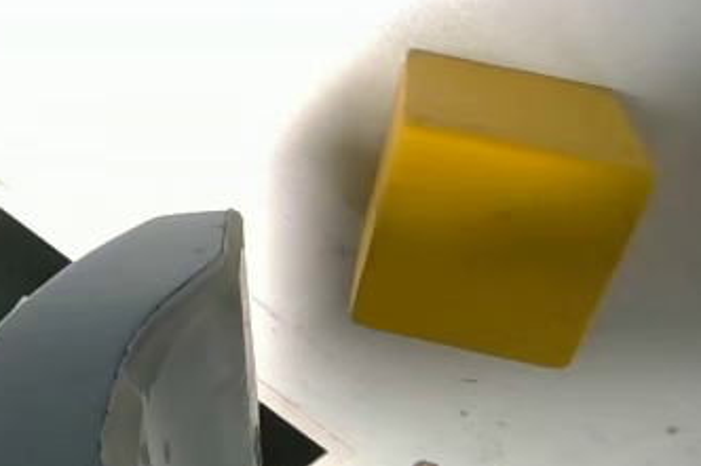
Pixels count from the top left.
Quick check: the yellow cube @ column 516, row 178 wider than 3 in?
no
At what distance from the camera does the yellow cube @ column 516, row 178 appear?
In this image, the depth of the yellow cube @ column 516, row 178 is roughly 13.0 cm.
